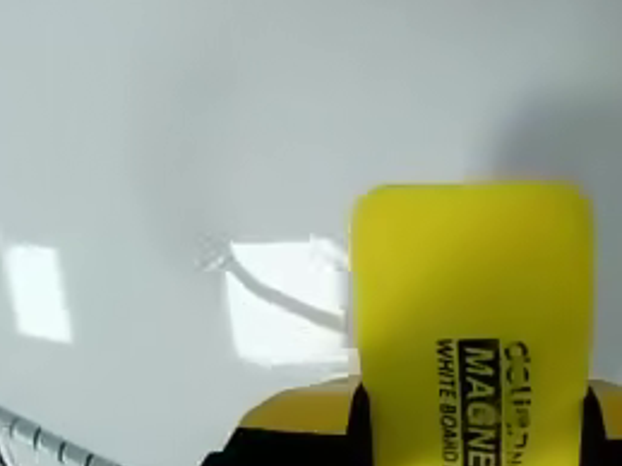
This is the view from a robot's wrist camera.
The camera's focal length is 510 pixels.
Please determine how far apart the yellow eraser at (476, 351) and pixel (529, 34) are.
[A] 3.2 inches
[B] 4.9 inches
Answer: [B] 4.9 inches
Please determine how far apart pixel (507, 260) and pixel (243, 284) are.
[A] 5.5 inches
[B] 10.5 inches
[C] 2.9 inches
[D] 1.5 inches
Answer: [A] 5.5 inches
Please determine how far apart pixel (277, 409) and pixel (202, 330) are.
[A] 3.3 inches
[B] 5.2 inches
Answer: [B] 5.2 inches
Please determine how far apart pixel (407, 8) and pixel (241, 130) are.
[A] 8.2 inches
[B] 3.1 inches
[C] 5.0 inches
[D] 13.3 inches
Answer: [B] 3.1 inches
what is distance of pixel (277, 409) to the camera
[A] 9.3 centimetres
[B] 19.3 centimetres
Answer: [A] 9.3 centimetres
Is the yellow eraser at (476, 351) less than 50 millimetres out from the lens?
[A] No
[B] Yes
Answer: [A] No
